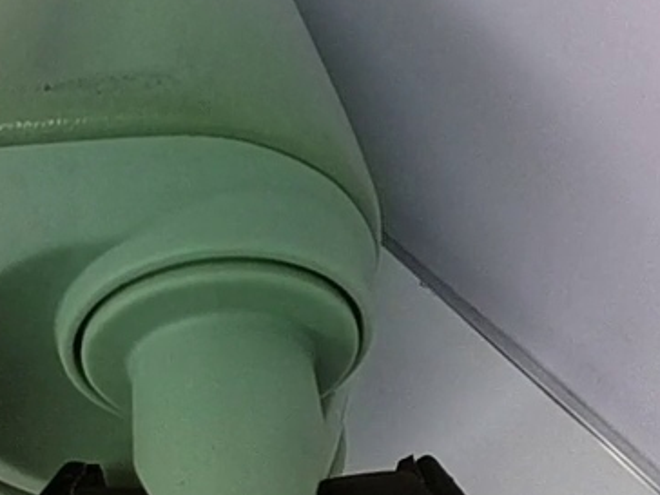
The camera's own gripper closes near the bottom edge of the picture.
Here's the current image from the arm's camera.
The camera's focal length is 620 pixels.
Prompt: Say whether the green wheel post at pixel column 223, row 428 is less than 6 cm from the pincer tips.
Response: Yes.

